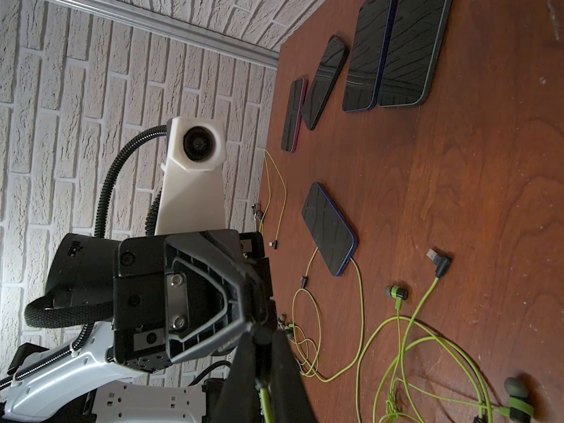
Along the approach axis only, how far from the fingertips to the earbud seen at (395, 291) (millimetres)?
144 millimetres

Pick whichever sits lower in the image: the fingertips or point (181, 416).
point (181, 416)

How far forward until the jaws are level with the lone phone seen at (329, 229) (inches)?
11.2 inches

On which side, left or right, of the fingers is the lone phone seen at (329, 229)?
right

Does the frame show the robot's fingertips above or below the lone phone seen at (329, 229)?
below

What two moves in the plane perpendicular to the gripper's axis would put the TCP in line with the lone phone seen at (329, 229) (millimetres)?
right by 95 millimetres; down by 140 millimetres

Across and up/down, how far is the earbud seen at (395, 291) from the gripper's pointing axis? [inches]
right by 5.2 inches; down by 4.6 inches

